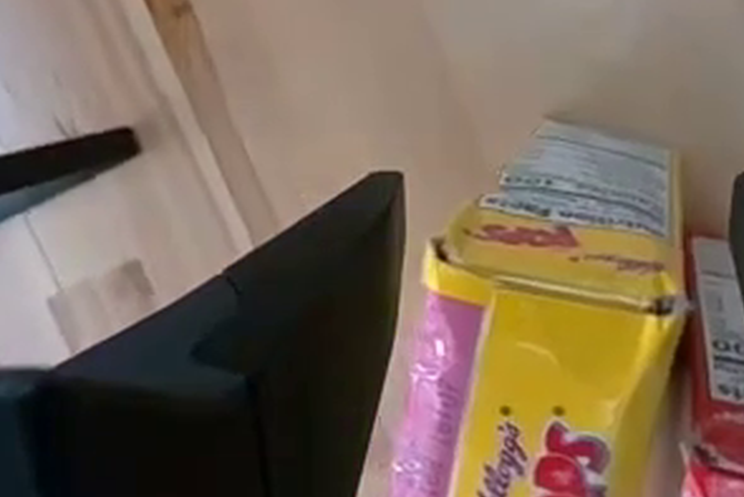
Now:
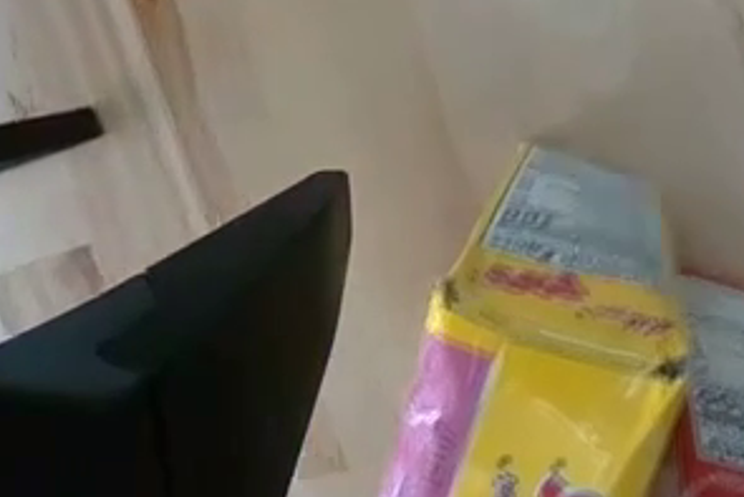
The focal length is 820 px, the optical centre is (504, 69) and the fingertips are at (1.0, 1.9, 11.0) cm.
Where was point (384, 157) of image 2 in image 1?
[411, 146]
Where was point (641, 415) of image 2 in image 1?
[636, 356]
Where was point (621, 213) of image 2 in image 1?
[628, 173]
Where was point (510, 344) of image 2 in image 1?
[499, 295]
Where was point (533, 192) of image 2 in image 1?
[539, 161]
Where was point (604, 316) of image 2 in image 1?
[593, 264]
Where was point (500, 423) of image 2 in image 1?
[496, 373]
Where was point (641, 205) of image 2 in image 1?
[651, 165]
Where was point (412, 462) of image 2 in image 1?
[420, 421]
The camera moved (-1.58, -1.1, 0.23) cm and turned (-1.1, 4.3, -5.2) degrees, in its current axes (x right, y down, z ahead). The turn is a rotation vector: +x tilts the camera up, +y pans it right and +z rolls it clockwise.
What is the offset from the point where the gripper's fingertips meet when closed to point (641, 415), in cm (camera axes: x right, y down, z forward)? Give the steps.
Match in image 1: (636, 356)
Lens distortion: small
Without the rotation = (636, 356) rotated by (1.1, -4.3, 5.2) degrees = (548, 344)
Parallax in x = 548 - 641 = -93 px
Pixels from centre = 548 - 504 = 44 px
Depth = (focal length · move right - pixels from centre · move ahead) / parallax = (820 · (-1.58) - 44 · 0.23) / (-93) = (-1295.6 - 10.12) / (-93) = -1305.72 / (-93) = 14.0 cm
Right of the camera = (x - centre x) · depth / focal length = (641 - 504) · 14.0 / 820 = 2.3 cm
Down from the camera = (y - centre y) · depth / focal length = (415 - 69) · 14.0 / 820 = 5.9 cm
Offset = (right, down, depth) - fingertips = (2.3, 5.9, 14.0) - (1.0, 1.9, 11.0) = (1.3, 4.0, 3.0) cm
If I closed now, would that point be between the fingertips? no
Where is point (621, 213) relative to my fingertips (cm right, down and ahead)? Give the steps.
Match in image 1: (628, 173)
Lens distortion: small
Without the rotation = (628, 173) rotated by (1.1, -4.3, 5.2) degrees = (556, 164)
Parallax in x = 556 - 621 = -65 px
Pixels from centre = 556 - 504 = 52 px
Depth = (focal length · move right - pixels from centre · move ahead) / parallax = (820 · (-1.58) - 52 · 0.23) / (-65) = (-1295.6 - 11.96) / (-65) = -1307.56 / (-65) = 20.1 cm
Right of the camera = (x - centre x) · depth / focal length = (621 - 504) · 20.1 / 820 = 2.9 cm
Down from the camera = (y - centre y) · depth / focal length = (213 - 69) · 20.1 / 820 = 3.5 cm
Offset = (right, down, depth) - fingertips = (2.9, 3.5, 20.1) - (1.0, 1.9, 11.0) = (1.9, 1.6, 9.1) cm
If I closed now, would that point be between the fingertips? no
